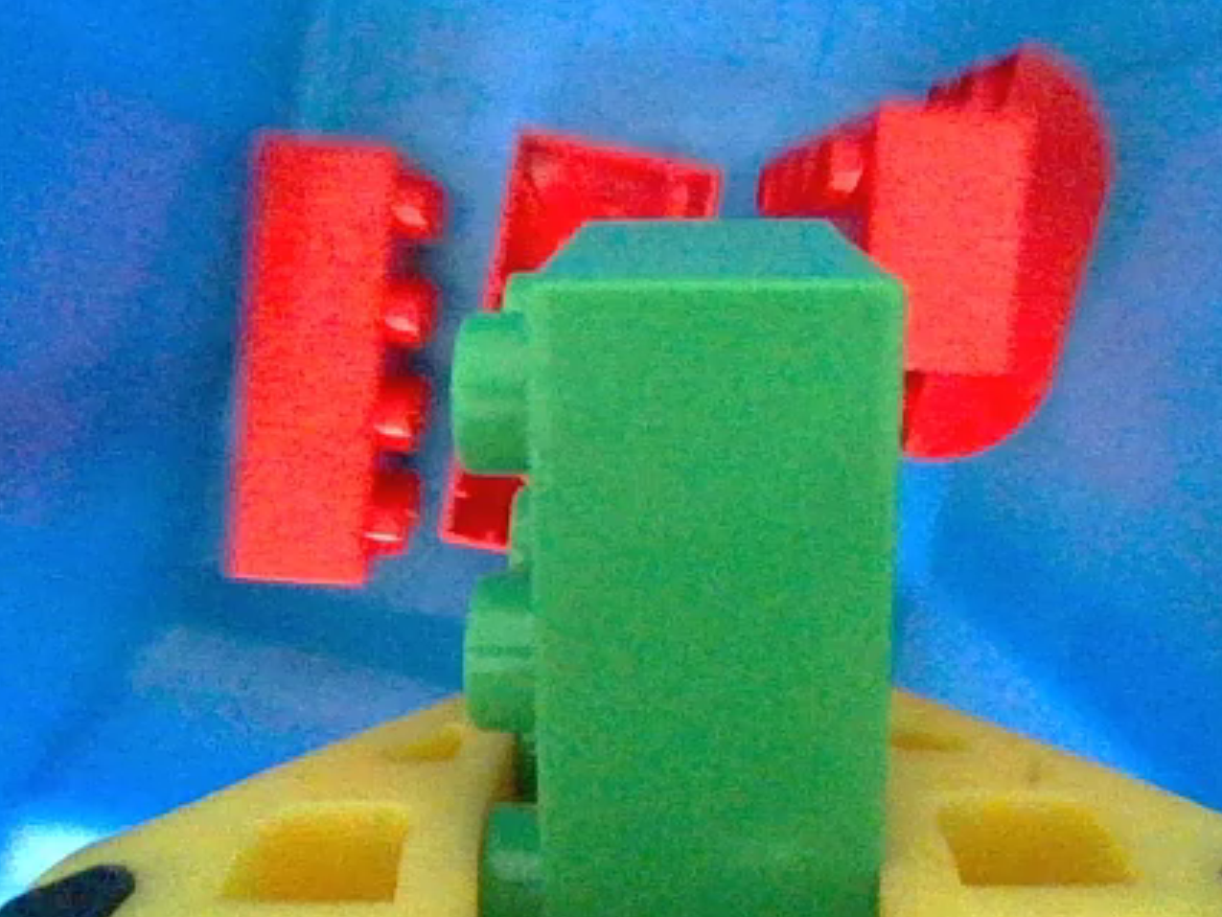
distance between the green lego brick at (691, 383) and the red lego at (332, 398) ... 11.3 centimetres
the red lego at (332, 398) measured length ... 6.4 centimetres
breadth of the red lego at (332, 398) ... 2.4 centimetres
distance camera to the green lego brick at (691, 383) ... 5.9 centimetres
